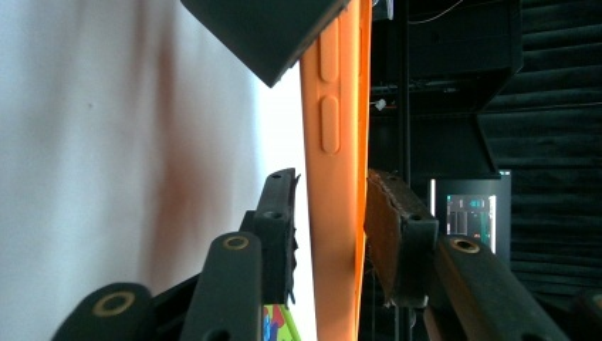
distance camera the spot at (60,122)
[mm] Number only.
80

need distance the spot at (137,272) to the spot at (450,141)
[mm] Number only.
1253

Could you check which is nearer to the camera, the spot at (137,272) or the spot at (450,141)?
spot at (137,272)

Looking at this photo, what's the depth of the spot at (139,47), in mm? Number only.
105

In this image, is the spot at (450,311) over 30 millimetres away from the camera? Answer yes or no.
yes

